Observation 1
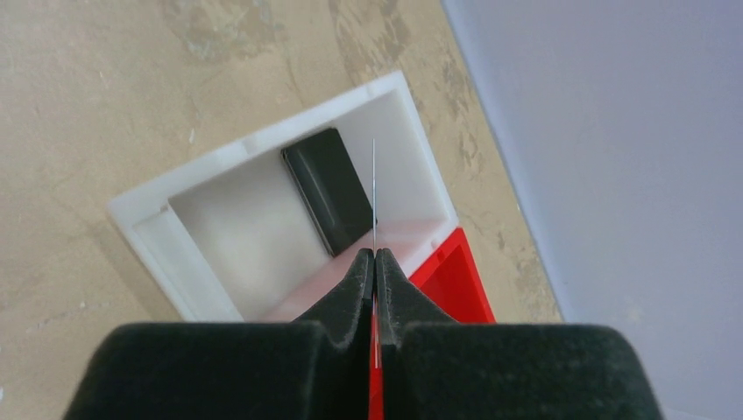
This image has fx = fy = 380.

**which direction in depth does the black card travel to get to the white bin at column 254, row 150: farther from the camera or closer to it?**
closer

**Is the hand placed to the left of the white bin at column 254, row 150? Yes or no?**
no

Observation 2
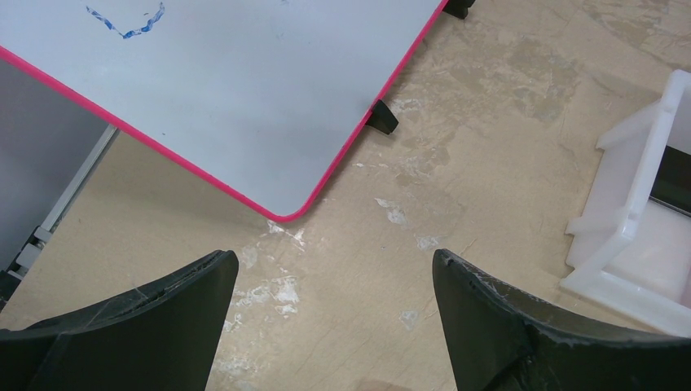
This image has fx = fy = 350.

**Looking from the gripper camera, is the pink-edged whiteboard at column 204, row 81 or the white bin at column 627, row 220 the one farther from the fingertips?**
the white bin

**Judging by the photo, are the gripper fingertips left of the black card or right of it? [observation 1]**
right

